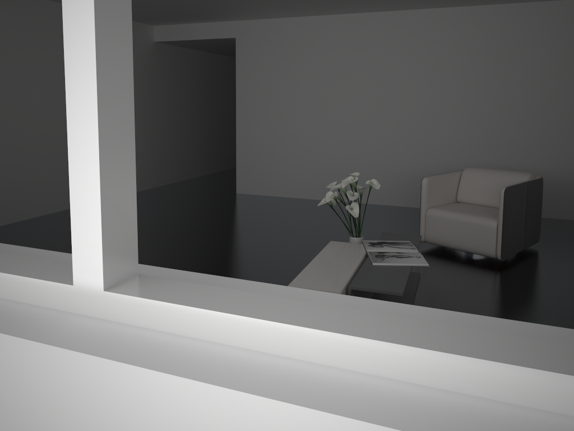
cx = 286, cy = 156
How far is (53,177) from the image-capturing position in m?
5.91

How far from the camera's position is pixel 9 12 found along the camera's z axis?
527 centimetres

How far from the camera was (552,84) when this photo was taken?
5672 millimetres

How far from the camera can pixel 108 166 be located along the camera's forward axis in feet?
3.29

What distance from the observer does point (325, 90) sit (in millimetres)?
6671

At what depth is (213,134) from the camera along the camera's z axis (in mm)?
9412

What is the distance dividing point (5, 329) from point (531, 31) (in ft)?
20.0

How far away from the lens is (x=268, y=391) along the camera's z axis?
0.76 meters

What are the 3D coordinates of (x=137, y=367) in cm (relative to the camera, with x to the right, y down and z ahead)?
(-43, 60, 140)

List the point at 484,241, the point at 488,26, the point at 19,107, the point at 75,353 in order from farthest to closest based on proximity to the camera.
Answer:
the point at 488,26 > the point at 19,107 > the point at 484,241 > the point at 75,353

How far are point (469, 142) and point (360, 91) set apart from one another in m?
1.51

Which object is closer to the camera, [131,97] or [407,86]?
[131,97]

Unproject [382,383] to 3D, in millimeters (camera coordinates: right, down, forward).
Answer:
(151, 360, 783)

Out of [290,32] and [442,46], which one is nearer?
[442,46]

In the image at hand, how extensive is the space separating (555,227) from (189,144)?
5.75 meters

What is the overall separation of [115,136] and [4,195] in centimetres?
509

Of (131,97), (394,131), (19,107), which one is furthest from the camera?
(394,131)

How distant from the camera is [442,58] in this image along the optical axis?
6087mm

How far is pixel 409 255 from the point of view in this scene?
127 inches

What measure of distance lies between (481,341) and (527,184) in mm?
3904

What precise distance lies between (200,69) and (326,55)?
3068 millimetres

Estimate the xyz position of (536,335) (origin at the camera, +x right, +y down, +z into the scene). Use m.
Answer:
(0.48, 0.34, 0.95)

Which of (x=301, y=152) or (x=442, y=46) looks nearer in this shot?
(x=442, y=46)
